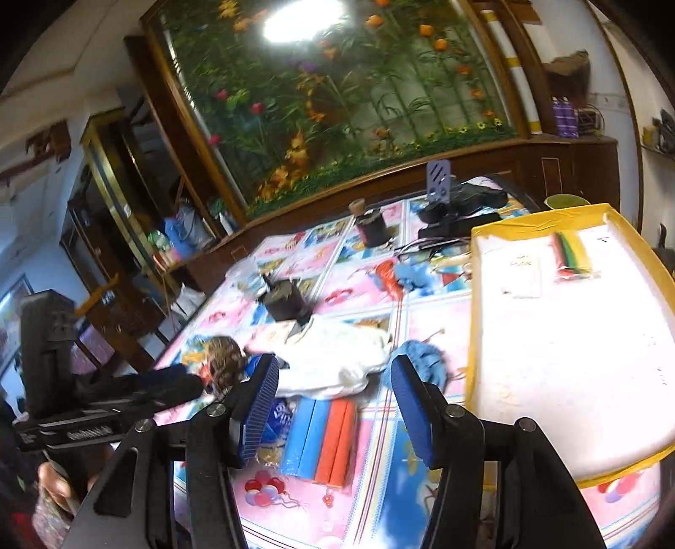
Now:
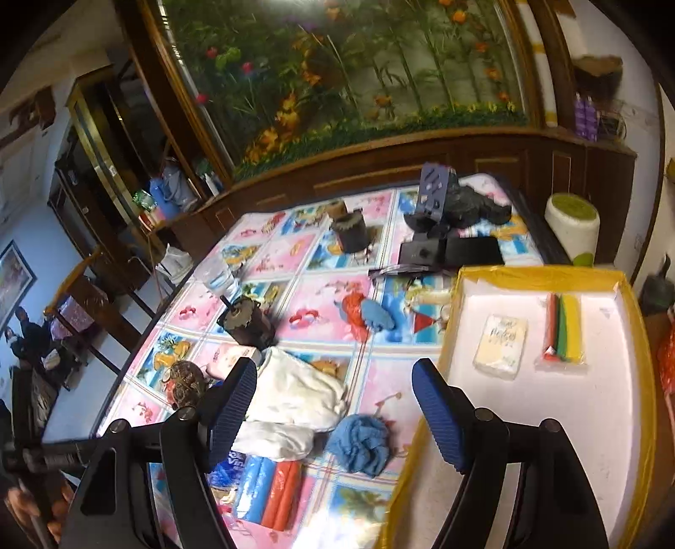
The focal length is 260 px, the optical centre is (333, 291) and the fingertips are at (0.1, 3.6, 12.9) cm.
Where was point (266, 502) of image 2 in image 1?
[320, 453]
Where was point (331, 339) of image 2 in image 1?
[369, 305]
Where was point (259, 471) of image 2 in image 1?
[310, 419]
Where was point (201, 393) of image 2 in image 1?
[241, 366]
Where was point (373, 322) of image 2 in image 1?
[406, 279]
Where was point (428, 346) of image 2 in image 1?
[459, 293]
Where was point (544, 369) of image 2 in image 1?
[562, 282]
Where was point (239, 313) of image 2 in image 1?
[279, 291]
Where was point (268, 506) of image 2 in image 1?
[322, 457]
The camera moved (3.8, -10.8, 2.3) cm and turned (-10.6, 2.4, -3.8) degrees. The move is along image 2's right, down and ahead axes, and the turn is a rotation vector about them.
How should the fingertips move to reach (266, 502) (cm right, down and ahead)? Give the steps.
Same point in image 1: (320, 453)
Lens distortion: too large to triangulate
Estimated depth ≈ 18.0 cm
Right of the camera ≈ -6.3 cm
Down from the camera ≈ 19.9 cm
From the fingertips = (right, down, depth) − fingertips = (-6.3, 19.9, 18.0) − (0.1, 3.6, 12.9) = (-6.4, 16.3, 5.1) cm
Between the fingers? no
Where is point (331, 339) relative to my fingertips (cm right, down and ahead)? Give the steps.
Same point in image 1: (369, 305)
Lens distortion: small
With the camera's turn undone = (369, 305) rotated by (10.6, -2.4, 3.8) degrees = (359, 259)
Shift in y = 259 − 339 = -80 px
Pixels from centre = 259 − 291 = -32 px
Depth = (focal length × move down − pixels from centre × move ahead) / shift = (260 × (-10.8) − (-32) × 2.3) / (-80) = (-2808 − (-73.6)) / (-80) = -2734.4 / (-80) = 34.2 cm
Right of the camera = (x − centre x) × depth / focal length = (331 − 333) × 34.2 / 260 = -0.3 cm
Down from the camera = (y − centre y) × depth / focal length = (339 − 291) × 34.2 / 260 = 6.3 cm
From the fingertips = (right, down, depth) − fingertips = (-0.3, 6.3, 34.2) − (0.1, 3.6, 12.9) = (-0.4, 2.7, 21.3) cm
Between the fingers? no
